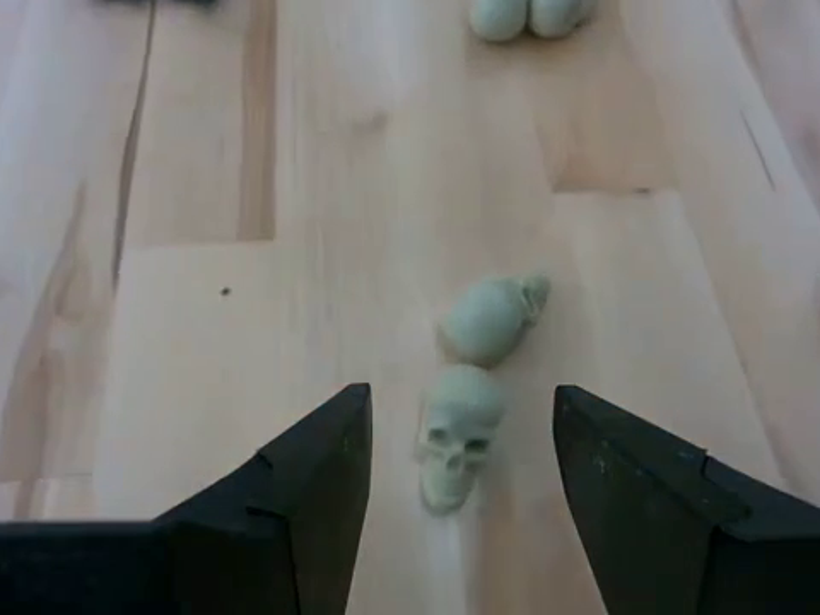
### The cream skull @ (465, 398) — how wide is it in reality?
17 millimetres

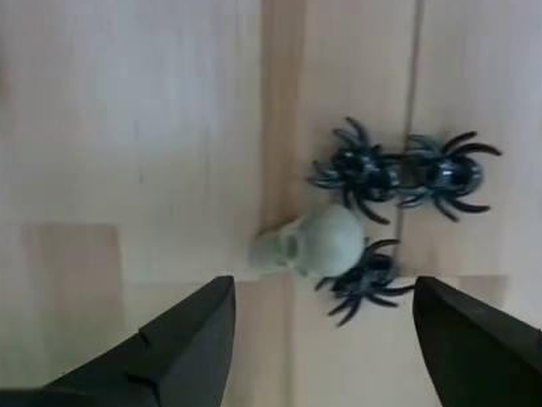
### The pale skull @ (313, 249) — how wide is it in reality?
18 millimetres

